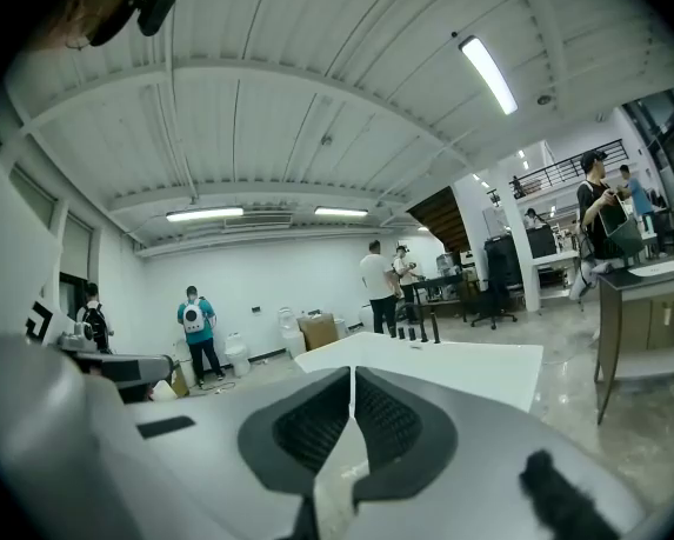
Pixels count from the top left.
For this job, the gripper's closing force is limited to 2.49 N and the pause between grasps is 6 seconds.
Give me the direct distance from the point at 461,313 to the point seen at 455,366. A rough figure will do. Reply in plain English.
Straight-line distance, the point at 461,313 to the point seen at 455,366: 10 feet.
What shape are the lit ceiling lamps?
Long and narrow, like bars
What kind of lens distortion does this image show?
Wide-angle fisheye curving
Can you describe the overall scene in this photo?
A gripper is in the foreground of a large white indoor workspace where several people are standing. Toilets and a cardboard box sit along the far wall, with desks and an upper level with a railing toward the right.
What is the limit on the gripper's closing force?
The closing force is limited to 2.49 N.
